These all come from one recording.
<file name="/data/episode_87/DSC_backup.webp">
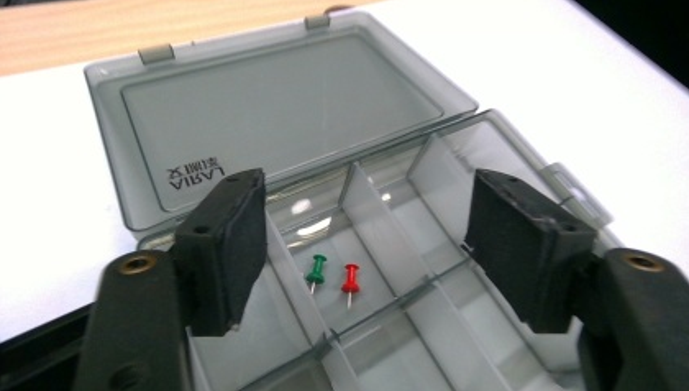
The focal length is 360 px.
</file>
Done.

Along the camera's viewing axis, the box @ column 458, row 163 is 18 centimetres out.
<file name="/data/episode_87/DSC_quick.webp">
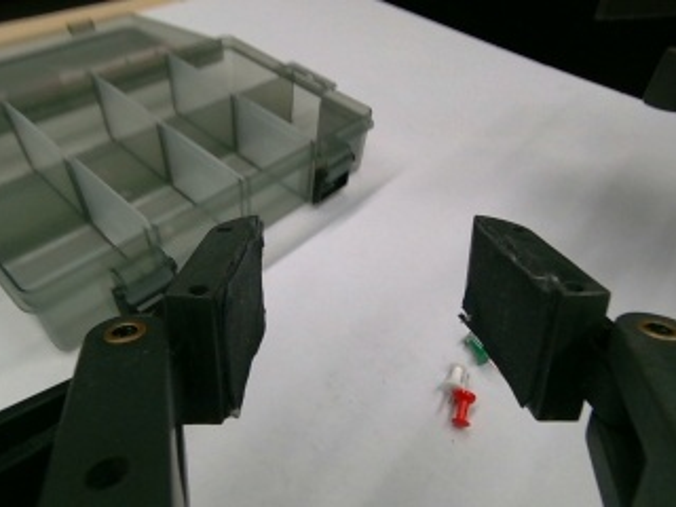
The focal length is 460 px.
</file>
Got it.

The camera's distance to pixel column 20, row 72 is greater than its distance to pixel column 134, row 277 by 14 centimetres.
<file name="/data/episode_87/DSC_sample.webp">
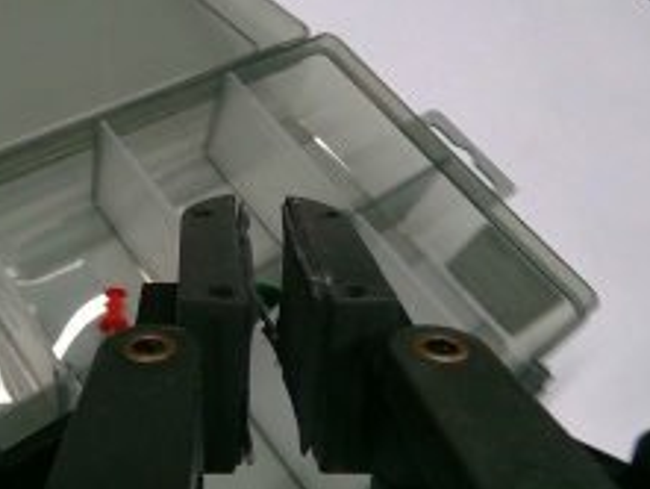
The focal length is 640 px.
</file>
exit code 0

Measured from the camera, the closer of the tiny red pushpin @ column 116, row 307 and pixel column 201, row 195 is the tiny red pushpin @ column 116, row 307.
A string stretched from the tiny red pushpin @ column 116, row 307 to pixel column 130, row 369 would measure 13 centimetres.
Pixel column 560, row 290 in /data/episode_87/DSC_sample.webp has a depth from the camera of 21 centimetres.
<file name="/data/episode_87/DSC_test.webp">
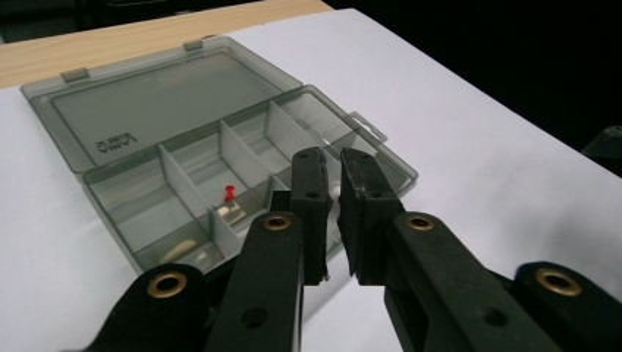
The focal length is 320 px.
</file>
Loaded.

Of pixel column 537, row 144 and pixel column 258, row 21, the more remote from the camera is pixel column 258, row 21.
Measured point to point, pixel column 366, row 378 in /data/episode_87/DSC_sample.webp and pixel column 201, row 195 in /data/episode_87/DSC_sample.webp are 16 centimetres apart.
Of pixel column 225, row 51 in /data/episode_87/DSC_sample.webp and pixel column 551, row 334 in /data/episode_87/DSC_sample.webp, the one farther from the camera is pixel column 225, row 51 in /data/episode_87/DSC_sample.webp.
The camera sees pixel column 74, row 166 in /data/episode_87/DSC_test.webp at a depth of 22 centimetres.
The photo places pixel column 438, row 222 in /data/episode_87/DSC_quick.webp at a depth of 27 centimetres.
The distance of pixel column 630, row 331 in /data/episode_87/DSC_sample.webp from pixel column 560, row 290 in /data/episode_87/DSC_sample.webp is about 7 centimetres.
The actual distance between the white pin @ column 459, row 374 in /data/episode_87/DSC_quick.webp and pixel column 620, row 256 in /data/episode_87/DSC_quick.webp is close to 14 centimetres.
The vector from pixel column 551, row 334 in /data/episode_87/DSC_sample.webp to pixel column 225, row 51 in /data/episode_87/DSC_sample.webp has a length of 16 centimetres.
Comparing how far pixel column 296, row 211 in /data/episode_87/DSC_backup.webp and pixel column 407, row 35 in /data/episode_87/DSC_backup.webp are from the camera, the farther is pixel column 407, row 35 in /data/episode_87/DSC_backup.webp.
